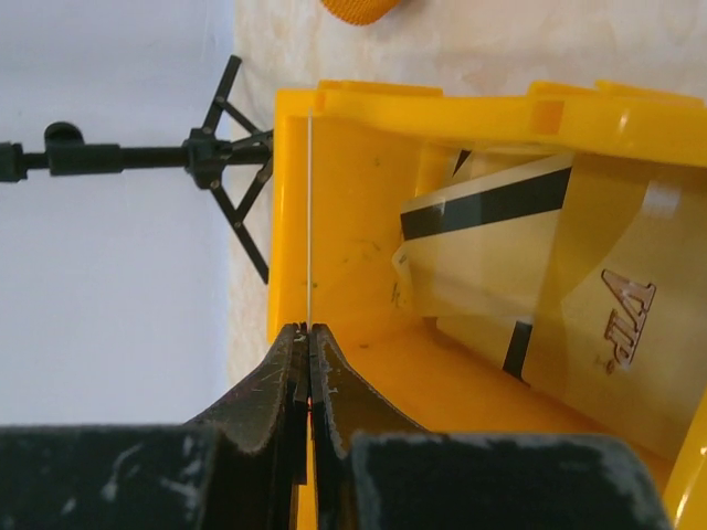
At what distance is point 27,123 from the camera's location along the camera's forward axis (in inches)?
14.06

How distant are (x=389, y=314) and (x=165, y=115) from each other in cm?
30.1

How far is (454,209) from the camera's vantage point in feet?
0.657

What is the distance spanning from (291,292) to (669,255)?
0.460ft

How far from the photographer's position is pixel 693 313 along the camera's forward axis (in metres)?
0.136

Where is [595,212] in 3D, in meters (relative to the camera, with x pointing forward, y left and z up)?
(0.155, -0.076, 0.016)

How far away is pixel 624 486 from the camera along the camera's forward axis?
3.2 cm

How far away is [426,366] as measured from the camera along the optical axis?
0.683 feet

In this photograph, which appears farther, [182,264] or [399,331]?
[182,264]

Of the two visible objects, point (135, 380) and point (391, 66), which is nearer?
point (391, 66)

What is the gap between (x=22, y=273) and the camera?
15.46 inches

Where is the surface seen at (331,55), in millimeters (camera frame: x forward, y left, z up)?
(290, 14, 127)

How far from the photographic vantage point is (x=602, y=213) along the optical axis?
153 millimetres

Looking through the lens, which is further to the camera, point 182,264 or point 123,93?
point 182,264

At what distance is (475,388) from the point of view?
0.634 feet

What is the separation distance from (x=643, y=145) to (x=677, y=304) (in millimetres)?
69

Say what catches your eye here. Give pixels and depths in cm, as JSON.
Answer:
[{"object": "credit card", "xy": [309, 221], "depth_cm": 20.5}, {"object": "yellow bin", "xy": [372, 99], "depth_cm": 14.8}]

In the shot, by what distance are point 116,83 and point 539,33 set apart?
341 mm
